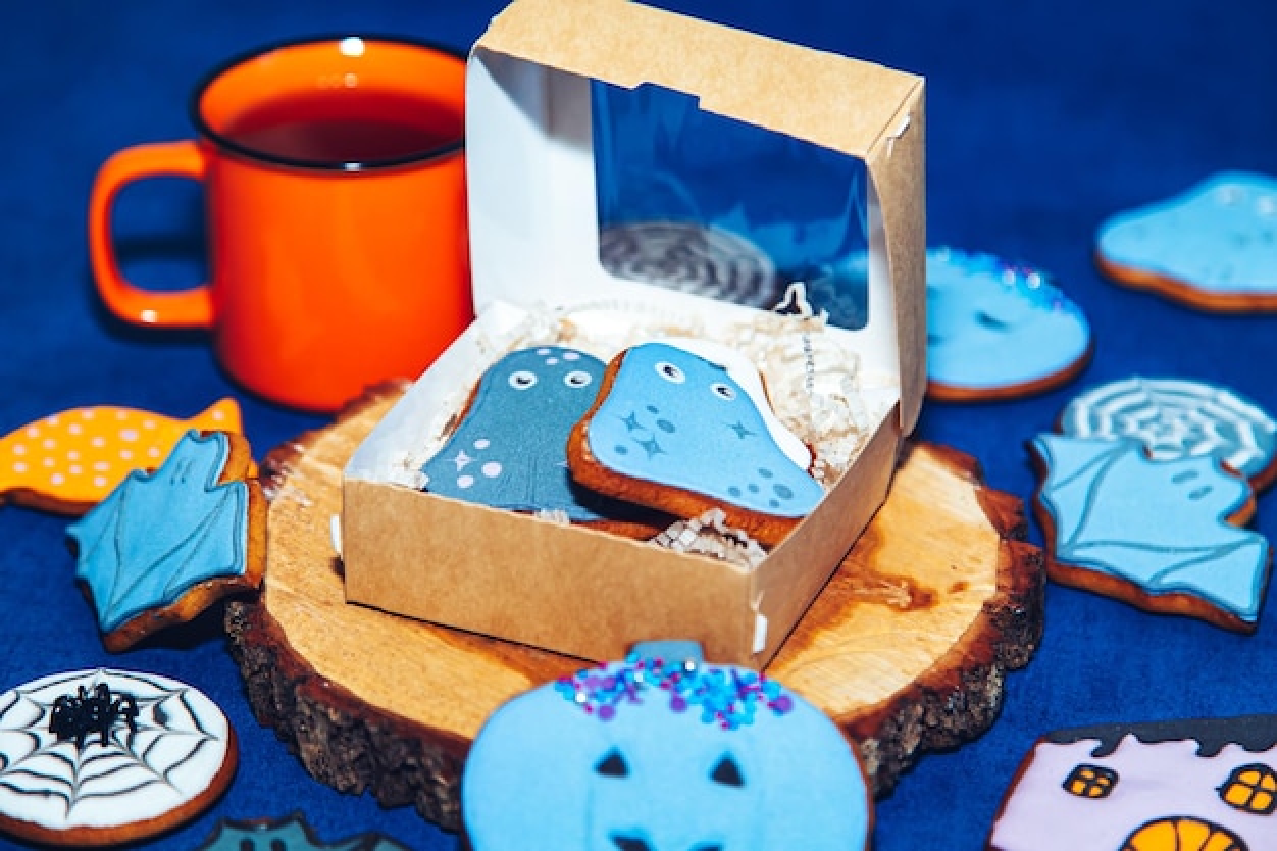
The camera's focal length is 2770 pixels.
1. The orange enamel mug — depth?
approx. 84.0 centimetres
2. What does the wooden tree slice measure lengthwise?
approx. 21.9 centimetres
3. Guess how far the blue iced ghost cookie at [688, 443] is from the lens.
approx. 73.9 centimetres
